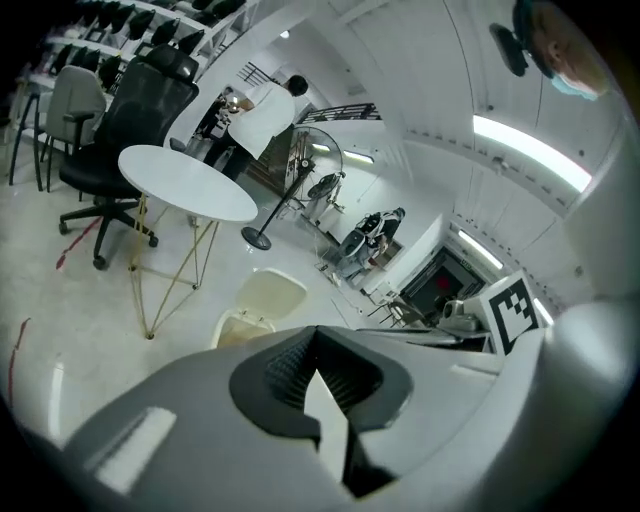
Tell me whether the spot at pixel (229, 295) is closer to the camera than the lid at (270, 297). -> No.
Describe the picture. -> A wide fisheye view from a gripper shows a bright white workshop with a round table, office chairs, a fan and a few people.
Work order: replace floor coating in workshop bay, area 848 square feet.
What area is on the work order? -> The work order lists an area of 848 square feet.
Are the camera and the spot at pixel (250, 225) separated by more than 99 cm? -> Yes.
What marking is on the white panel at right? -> It has a black and white square pattern, like a fiducial marker.
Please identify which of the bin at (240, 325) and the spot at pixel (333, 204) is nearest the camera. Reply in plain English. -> The bin at (240, 325) is nearer.
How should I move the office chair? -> Hold it by the backrest and roll it slowly on its casters, steering clear of the table legs.
